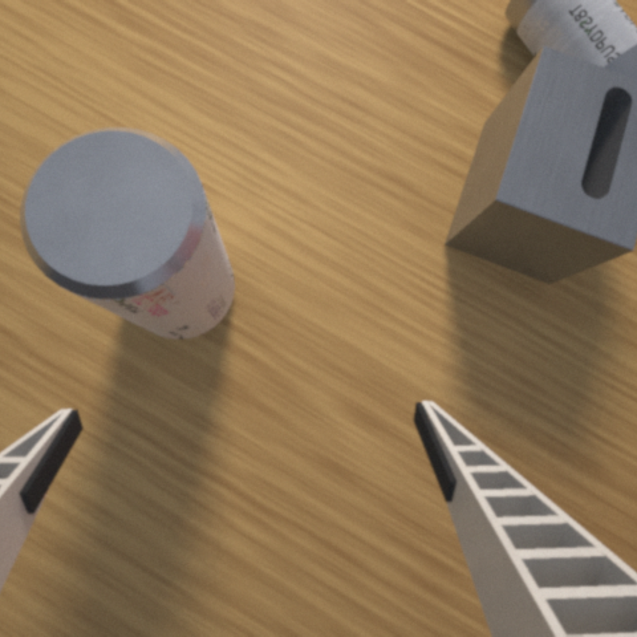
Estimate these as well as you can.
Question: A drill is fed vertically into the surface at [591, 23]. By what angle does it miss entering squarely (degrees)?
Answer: 29°

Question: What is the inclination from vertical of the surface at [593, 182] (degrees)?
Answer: 0°

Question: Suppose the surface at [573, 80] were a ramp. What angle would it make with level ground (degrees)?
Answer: 0°

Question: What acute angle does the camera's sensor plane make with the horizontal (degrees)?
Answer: 11°

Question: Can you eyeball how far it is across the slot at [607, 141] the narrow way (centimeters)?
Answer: 1.5 cm

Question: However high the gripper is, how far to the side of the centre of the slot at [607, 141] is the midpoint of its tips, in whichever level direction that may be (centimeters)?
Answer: 22.4 cm

